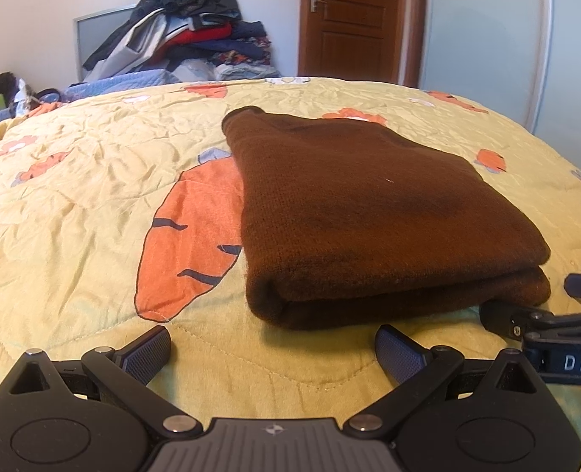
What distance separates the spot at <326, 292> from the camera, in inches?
5.4 in
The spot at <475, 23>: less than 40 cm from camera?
No
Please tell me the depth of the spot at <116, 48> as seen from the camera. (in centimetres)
148.4 cm
